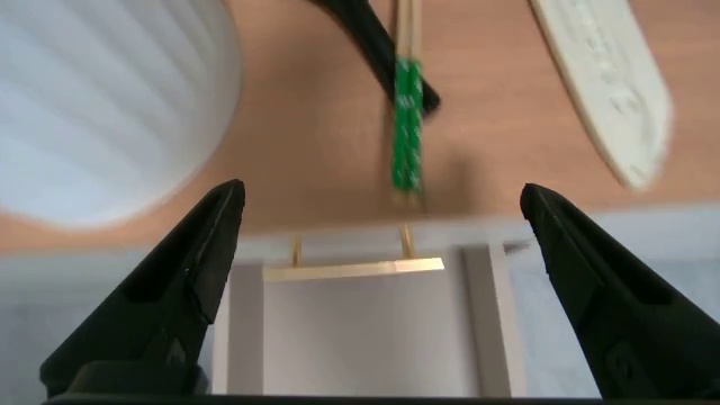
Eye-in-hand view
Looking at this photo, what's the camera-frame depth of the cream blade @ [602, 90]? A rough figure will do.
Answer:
22 centimeters
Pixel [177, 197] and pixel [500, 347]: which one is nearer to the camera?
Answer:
pixel [177, 197]
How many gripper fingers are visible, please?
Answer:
Two gripper fingers.
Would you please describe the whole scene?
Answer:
A camera looks down past two black gripper fingers at a brown wooden surface with an open drawer below it that has a gold-coloured handle. On the surface are a white ribbed round object, a pair of chopsticks with green ends lying across something black, and a long cream-coloured object with a rounded end. The picture is somewhat blurry.
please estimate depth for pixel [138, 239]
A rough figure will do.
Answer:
21 centimeters
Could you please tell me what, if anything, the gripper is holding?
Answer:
The gripper's jaws are open and it isn't holding anything.
